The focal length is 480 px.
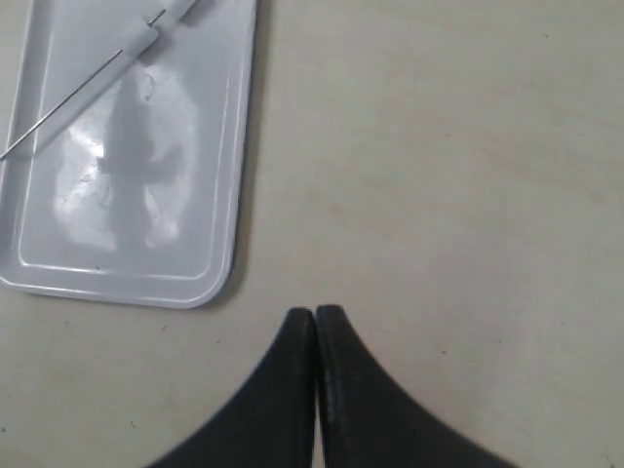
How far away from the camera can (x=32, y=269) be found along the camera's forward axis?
13.86 inches

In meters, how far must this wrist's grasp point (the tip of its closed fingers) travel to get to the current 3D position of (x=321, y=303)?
0.172

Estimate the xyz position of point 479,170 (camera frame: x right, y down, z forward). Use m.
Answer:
(0.096, -0.025, 0.276)

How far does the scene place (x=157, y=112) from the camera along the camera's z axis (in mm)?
341

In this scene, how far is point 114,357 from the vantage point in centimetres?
32.5

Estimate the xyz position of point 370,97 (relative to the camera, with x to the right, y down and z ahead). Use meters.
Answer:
(0.038, -0.072, 0.301)

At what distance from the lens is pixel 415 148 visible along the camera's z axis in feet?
0.946

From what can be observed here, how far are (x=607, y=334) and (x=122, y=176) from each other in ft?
1.025

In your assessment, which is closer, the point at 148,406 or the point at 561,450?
the point at 561,450

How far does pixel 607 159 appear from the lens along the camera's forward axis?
0.258 m

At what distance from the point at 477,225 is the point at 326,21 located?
16.4 cm

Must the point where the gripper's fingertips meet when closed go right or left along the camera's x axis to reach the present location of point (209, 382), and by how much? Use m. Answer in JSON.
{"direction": "left", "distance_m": 0.065}

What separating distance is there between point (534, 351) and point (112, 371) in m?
0.262

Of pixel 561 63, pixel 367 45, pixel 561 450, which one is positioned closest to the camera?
pixel 561 450

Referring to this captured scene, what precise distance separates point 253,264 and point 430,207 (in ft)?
0.378

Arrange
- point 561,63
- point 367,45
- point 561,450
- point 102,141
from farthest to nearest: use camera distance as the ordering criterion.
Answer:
point 102,141
point 367,45
point 561,63
point 561,450

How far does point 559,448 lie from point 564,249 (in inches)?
3.97

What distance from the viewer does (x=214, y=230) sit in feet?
1.035

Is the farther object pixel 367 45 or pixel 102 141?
pixel 102 141

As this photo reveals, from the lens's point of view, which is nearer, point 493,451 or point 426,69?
point 493,451

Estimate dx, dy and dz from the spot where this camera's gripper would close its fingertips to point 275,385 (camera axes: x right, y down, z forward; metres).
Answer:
(-0.008, -0.005, -0.039)

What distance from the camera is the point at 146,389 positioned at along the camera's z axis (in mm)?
315

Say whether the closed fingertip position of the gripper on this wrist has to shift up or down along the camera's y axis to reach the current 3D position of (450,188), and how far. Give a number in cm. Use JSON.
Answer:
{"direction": "up", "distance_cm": 4.8}

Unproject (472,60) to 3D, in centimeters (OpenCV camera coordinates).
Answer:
(9.6, -9.0, 28.7)

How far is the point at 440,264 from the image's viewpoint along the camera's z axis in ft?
0.900

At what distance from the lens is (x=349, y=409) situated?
7.4cm

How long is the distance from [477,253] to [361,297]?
71mm
